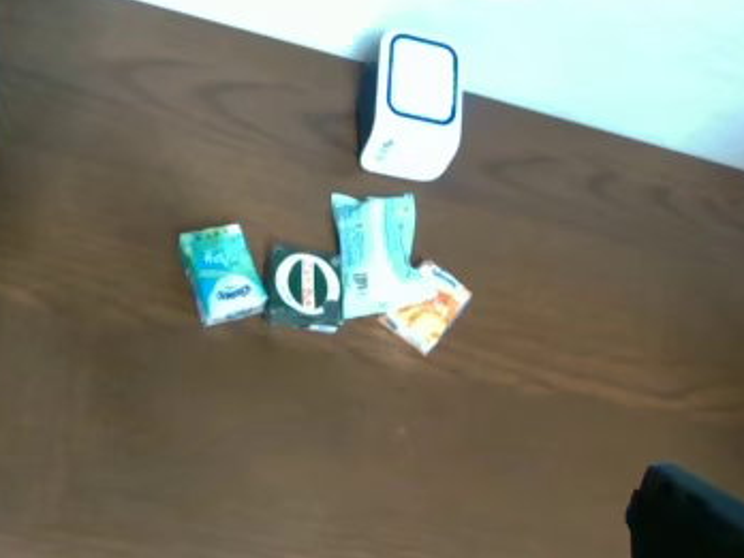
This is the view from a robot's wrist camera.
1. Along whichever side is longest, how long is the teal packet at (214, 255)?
7.6 cm
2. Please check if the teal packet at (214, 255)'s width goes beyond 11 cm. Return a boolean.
false
